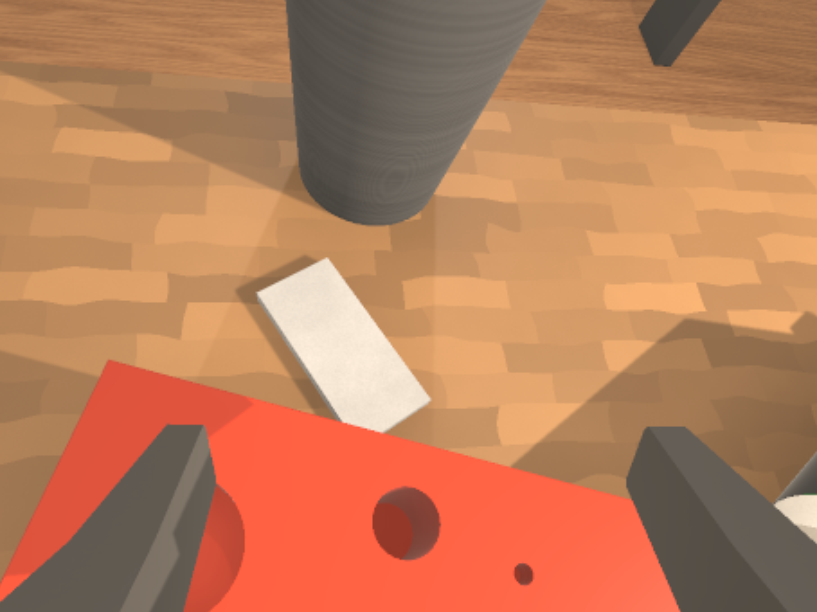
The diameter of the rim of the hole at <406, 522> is 1.7 centimeters.
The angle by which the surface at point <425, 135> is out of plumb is 6 degrees.
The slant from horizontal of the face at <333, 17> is 85 degrees.
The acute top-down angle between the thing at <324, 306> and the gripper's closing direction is 55 degrees.
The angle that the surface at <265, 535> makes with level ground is 0 degrees.
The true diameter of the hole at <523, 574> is 0.5 centimeters.
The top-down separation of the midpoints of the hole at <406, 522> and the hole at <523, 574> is 3.1 centimeters.
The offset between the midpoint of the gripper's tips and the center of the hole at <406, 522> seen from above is 1.0 centimeters.
